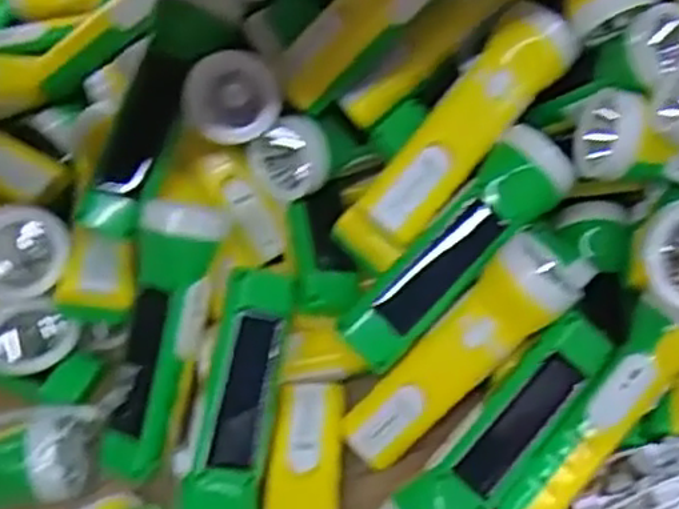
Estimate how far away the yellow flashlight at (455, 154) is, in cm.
51.7
